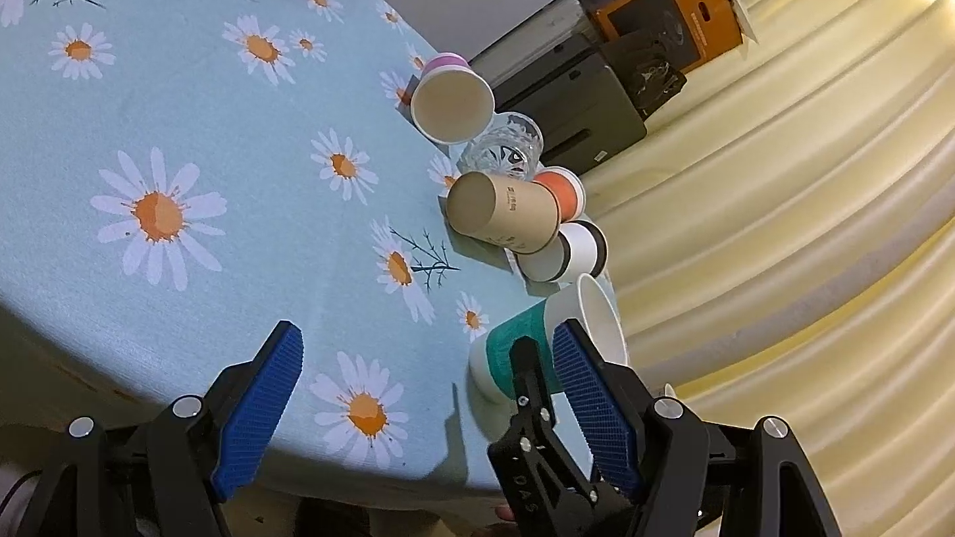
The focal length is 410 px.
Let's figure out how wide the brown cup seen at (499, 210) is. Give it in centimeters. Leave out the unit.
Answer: 5
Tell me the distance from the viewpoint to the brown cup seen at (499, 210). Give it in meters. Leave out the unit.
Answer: 0.30
